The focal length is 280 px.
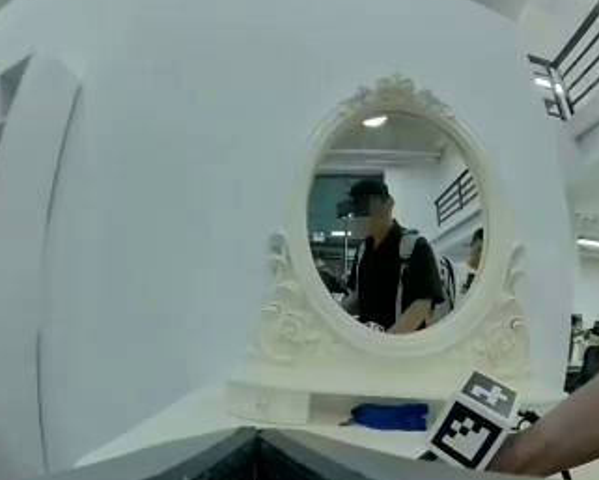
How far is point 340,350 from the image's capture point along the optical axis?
618 mm

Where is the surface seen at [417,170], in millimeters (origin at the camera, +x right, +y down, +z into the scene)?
(308, -185, 738)

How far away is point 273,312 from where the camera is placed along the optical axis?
0.65m

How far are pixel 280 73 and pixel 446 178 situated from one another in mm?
546

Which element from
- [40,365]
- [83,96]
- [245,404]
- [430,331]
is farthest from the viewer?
[83,96]

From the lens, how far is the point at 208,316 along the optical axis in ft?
2.24

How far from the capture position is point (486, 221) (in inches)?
26.46

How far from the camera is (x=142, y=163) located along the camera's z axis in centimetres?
81.0

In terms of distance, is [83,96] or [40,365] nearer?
[40,365]

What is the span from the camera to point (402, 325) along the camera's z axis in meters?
0.65

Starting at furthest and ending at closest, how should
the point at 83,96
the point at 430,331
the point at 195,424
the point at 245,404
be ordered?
the point at 83,96 > the point at 430,331 > the point at 245,404 > the point at 195,424

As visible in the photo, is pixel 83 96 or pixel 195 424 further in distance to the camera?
pixel 83 96

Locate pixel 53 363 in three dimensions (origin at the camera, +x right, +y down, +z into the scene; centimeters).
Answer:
(-86.9, 41.4, 70.2)

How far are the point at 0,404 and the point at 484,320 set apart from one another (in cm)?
145.7

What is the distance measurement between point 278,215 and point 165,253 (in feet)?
1.11

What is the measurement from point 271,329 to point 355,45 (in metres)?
0.85

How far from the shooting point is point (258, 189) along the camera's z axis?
2.409 ft

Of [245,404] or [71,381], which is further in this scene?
[71,381]

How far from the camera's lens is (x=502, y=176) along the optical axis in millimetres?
678

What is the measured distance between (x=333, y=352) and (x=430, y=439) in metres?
0.40

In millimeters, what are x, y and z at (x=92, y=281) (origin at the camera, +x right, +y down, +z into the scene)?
(-661, 113, 749)

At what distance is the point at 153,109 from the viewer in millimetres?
852

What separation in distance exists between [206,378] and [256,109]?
761 mm
